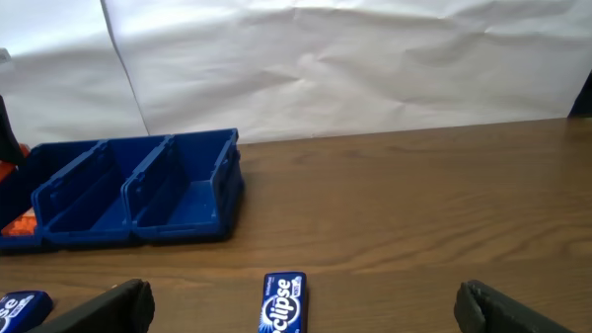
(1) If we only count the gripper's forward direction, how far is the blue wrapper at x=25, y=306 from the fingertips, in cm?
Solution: 11.9
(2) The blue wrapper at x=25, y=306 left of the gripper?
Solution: Yes.
